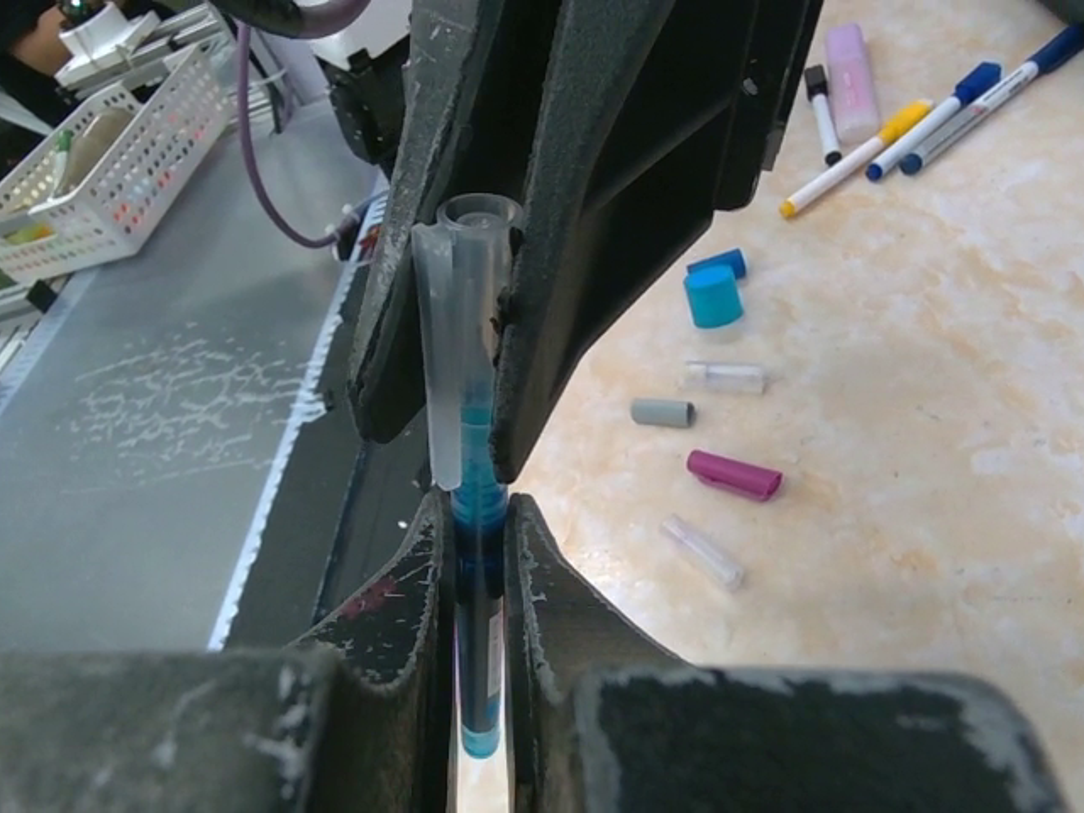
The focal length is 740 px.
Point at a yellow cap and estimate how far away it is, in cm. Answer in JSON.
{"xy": [917, 109], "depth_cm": 42.9}
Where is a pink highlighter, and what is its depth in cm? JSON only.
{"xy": [847, 58], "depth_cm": 48.1}
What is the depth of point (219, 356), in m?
0.564
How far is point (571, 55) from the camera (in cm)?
9.2
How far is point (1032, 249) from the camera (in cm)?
35.2
